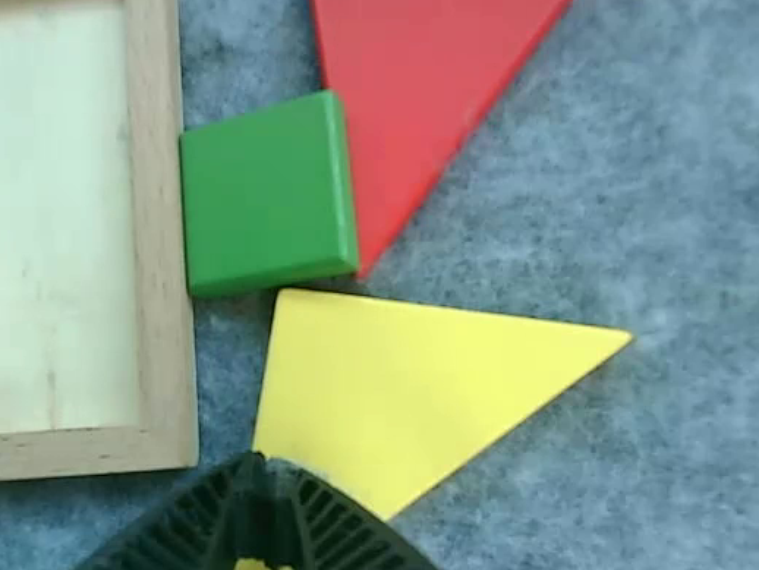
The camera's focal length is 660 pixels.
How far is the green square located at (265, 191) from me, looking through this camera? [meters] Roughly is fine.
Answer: 0.13 m
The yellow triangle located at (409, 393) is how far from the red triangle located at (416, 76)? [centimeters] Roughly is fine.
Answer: 6 cm
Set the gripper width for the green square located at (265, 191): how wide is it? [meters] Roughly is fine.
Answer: 0.03 m
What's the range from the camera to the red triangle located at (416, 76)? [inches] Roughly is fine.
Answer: 5 in
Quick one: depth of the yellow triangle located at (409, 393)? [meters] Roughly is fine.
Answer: 0.12 m
